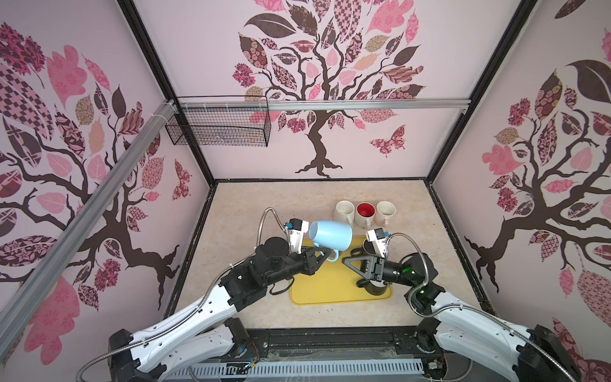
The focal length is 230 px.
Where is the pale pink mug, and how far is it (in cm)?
(386, 210), 101.5 cm
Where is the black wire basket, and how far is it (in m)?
(202, 118), 0.961 m
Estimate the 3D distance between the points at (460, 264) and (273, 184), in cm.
92.8
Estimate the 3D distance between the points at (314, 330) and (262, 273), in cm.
41.2
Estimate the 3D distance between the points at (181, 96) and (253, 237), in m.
0.638
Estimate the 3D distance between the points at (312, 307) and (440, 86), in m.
0.986
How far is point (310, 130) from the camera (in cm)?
107.3
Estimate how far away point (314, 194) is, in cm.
117.9
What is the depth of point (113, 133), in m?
0.658
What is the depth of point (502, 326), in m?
0.476
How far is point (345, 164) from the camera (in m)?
1.232
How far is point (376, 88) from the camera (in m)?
0.921
